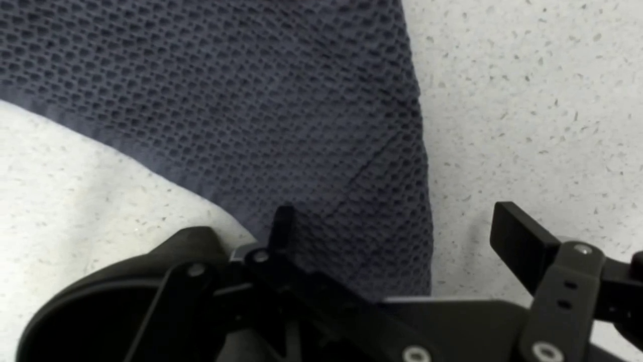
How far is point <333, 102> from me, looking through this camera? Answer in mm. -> approx. 141 mm
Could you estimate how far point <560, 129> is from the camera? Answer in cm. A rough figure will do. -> approx. 16 cm
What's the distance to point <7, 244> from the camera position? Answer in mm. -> approx. 194 mm
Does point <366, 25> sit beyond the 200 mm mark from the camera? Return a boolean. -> false
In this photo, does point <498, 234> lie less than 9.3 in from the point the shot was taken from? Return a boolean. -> true
